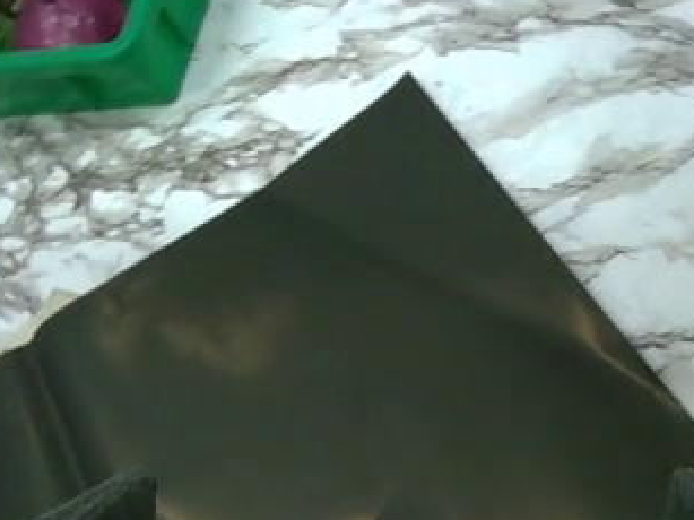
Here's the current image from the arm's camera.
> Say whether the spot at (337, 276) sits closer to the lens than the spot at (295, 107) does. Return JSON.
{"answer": true}
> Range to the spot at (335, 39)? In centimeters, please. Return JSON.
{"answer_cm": 56.0}
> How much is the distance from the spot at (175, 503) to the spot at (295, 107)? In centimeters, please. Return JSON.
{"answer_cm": 24.0}
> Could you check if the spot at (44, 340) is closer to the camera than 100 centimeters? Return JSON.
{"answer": true}
